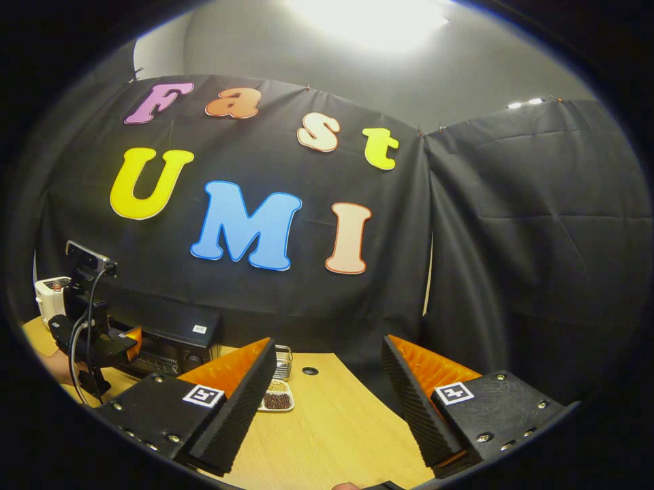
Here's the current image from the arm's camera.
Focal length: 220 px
Next, the distance between the spot at (321,376) and the spot at (349,221). Answer in centimeters. Answer: 59.8 cm
How far is the spot at (349,221) from me, looking through this camera? Answer in centimeters. Answer: 76.5 cm
the camera and the spot at (321,376) more than 40 cm apart? True or false? Answer: True
If I'm looking through this camera, how far away is the spot at (240,339)? Answer in centimeters. Answer: 62.2 cm
Quick one: depth of the spot at (379,203)? Answer in centimeters. Answer: 82.5 cm
Find the distance between the spot at (240,339) and the spot at (439,117). Answer in centimeters. Answer: 170.9 cm
Check the photo: how much farther is the spot at (428,296) than the spot at (511,287)? Answer in centimeters. Answer: 29.1 cm
Guess how far the spot at (439,117) is from the lens. Answer in centimeters. Answer: 104.6 cm
